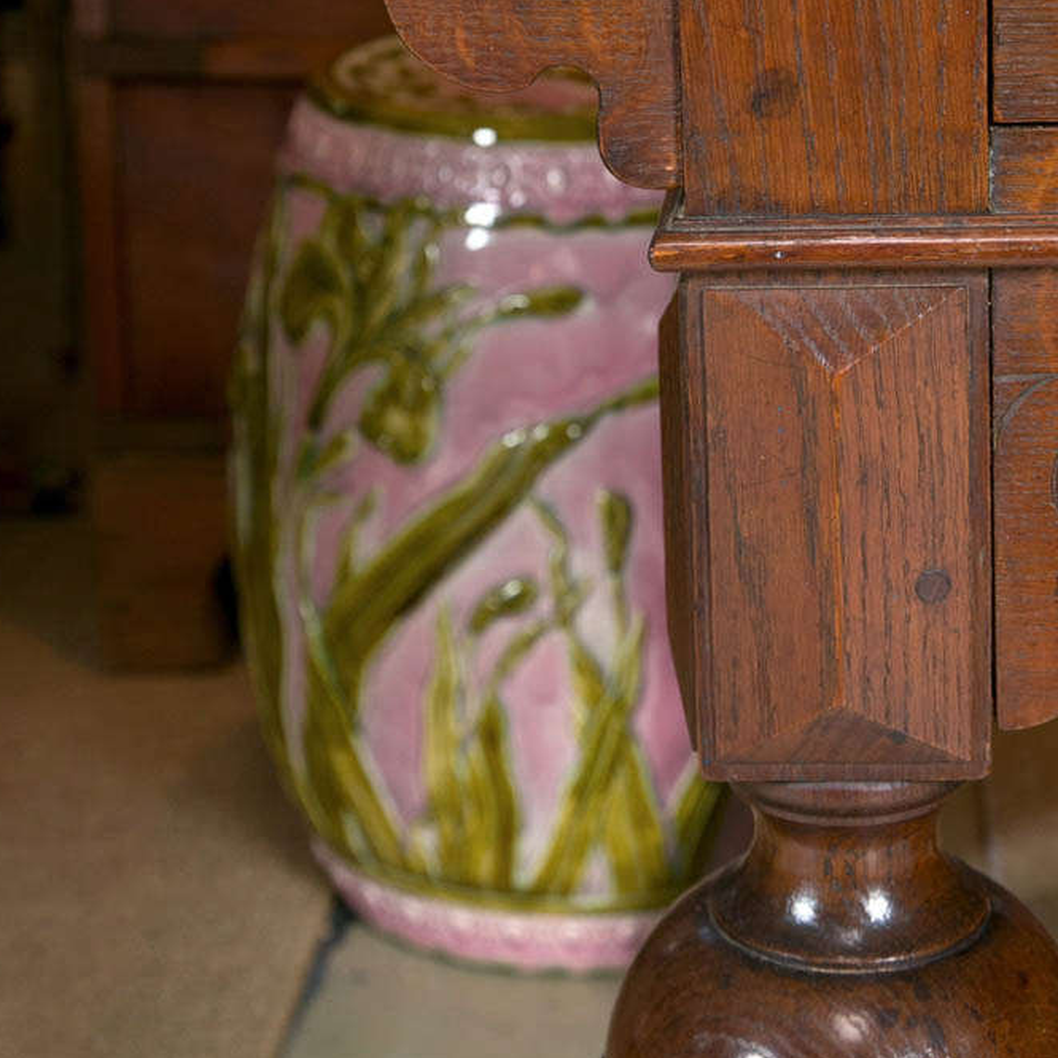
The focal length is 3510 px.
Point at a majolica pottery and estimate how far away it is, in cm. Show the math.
Position in the image: (462, 521)
Endpoints: (388, 40), (511, 960)
Apparent size = √((511 - 388)² + (960 - 40)²) = 928 px
Real size ≈ 44.7 cm
Depth = focal length · real size / apparent size = 3510 · 44.7 / 928 = 169.1 cm
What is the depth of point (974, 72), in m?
1.165
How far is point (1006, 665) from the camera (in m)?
1.210
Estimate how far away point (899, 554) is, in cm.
119.6
